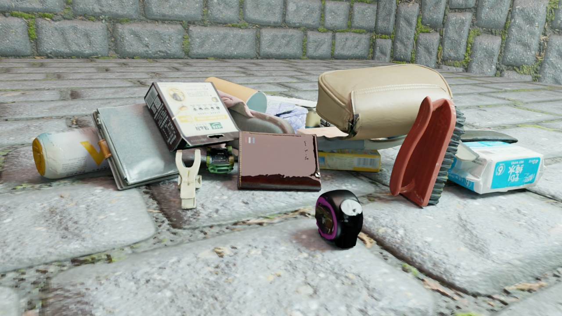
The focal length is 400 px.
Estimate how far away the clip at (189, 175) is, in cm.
54.5
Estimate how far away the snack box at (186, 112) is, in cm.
62.9
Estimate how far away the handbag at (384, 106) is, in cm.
63.6
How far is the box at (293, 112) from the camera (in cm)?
98.5
